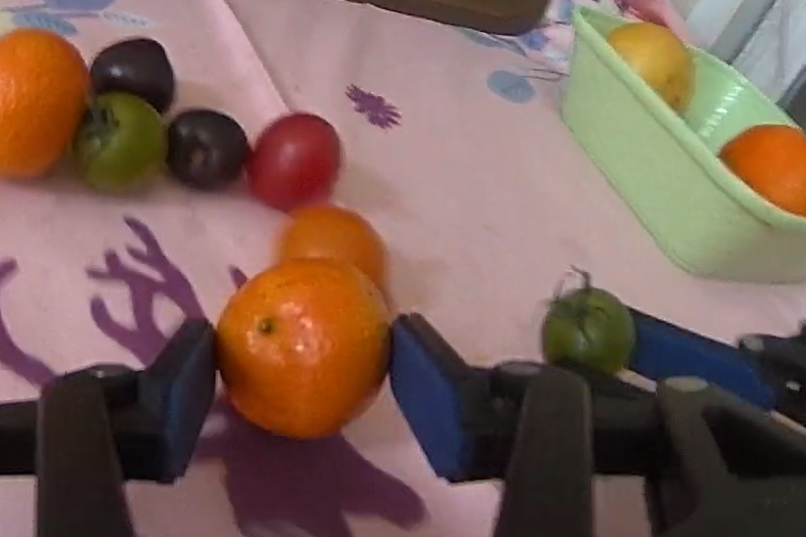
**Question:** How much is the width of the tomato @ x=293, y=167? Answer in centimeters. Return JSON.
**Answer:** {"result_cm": 3}

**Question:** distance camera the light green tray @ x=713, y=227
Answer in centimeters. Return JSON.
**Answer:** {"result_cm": 29}

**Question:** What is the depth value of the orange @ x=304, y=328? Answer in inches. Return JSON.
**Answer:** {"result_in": 5}

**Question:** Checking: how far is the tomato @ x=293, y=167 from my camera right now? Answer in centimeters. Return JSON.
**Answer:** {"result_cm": 23}

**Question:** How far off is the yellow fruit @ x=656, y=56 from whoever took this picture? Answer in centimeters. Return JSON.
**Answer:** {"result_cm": 35}

